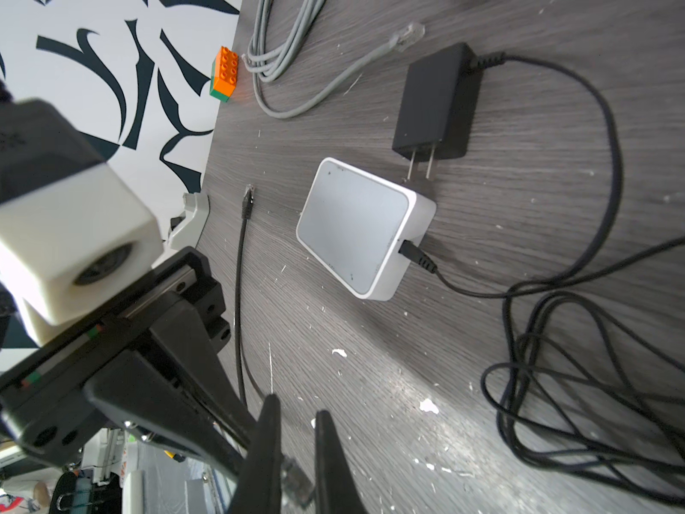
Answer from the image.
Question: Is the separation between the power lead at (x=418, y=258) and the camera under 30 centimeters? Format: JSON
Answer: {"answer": true}

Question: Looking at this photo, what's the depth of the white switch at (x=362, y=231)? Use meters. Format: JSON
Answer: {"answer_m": 0.192}

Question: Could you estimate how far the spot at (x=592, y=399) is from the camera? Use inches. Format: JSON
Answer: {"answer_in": 4.8}

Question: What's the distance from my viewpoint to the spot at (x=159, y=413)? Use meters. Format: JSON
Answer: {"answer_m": 0.106}

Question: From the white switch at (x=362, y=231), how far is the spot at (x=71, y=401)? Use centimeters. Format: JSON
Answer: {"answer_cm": 16.3}

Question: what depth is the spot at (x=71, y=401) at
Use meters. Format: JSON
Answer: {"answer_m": 0.100}

